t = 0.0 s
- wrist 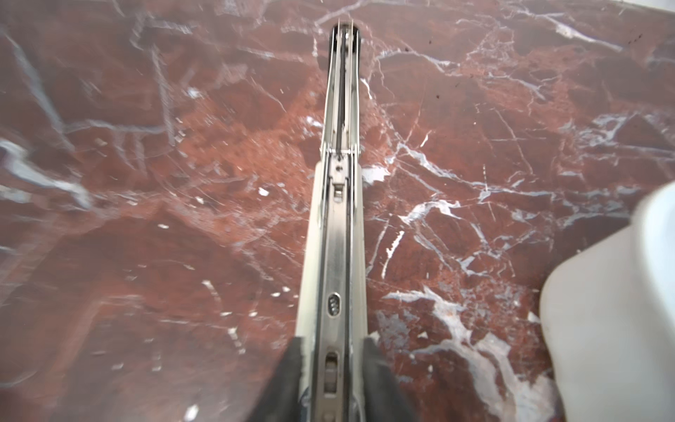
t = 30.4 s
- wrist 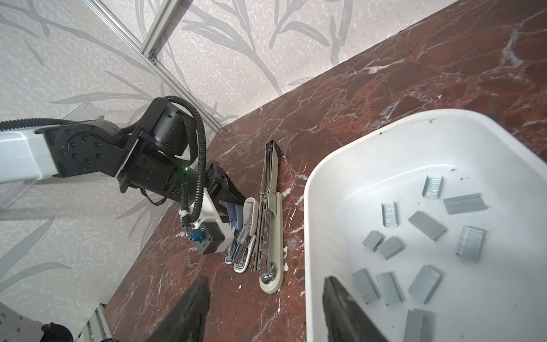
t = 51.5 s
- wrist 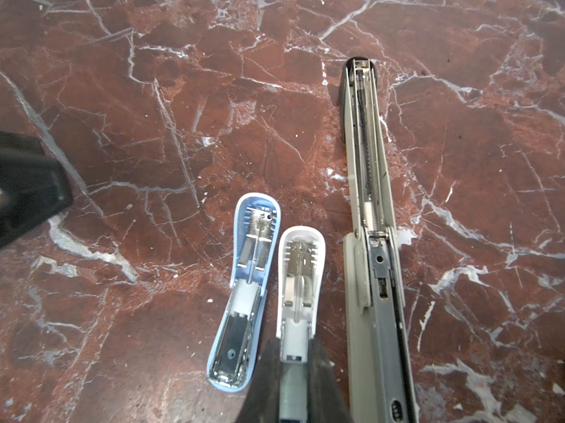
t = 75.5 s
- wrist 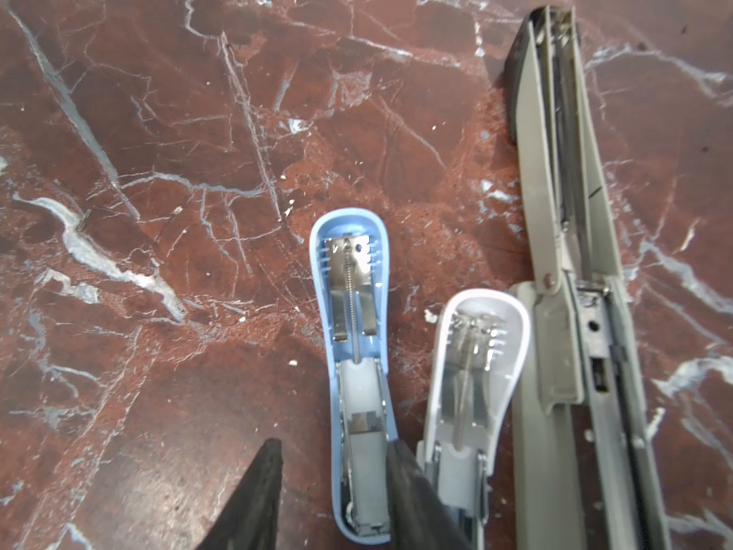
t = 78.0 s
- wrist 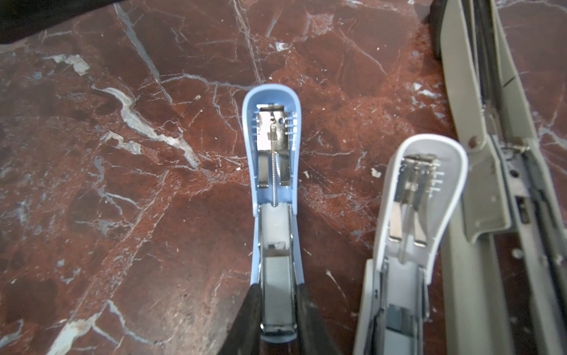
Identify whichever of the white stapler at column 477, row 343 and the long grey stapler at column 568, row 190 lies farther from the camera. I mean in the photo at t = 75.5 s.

the long grey stapler

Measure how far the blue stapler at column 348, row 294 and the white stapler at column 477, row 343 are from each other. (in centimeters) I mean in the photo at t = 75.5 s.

4.8 centimeters

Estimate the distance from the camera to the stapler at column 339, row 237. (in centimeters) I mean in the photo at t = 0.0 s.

11.9 centimeters

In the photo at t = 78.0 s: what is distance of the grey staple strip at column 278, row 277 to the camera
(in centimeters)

9.2 centimeters

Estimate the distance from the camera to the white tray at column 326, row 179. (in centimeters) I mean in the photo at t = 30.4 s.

25.7 centimeters

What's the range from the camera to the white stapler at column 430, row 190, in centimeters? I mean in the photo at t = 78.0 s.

8.9 centimeters

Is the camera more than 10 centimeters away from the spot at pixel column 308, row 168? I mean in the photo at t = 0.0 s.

yes

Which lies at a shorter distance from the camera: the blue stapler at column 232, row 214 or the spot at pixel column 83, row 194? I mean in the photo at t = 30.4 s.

the blue stapler at column 232, row 214

